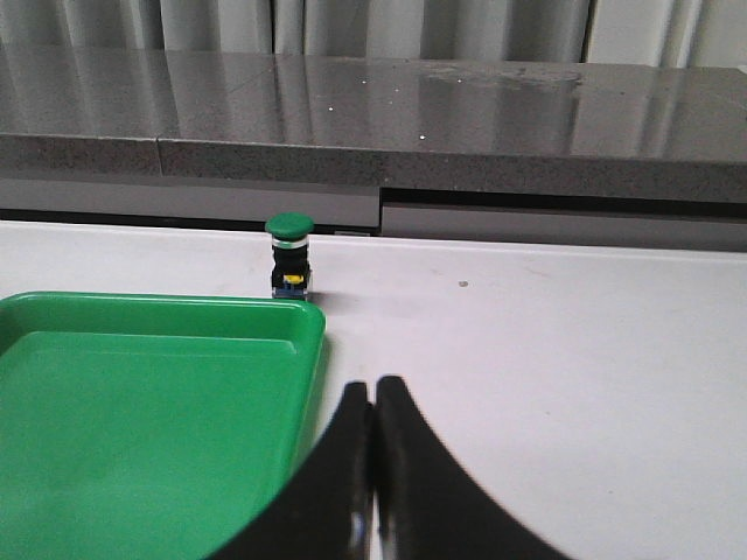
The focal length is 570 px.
> With col = 1 - int(2 * x / width), which index would the green tray at pixel 154,408 get, column 0 or column 1?
column 1
> Would a gripper nudging the green tray at pixel 154,408 straight to the image's vertical midline push it left or right?
right
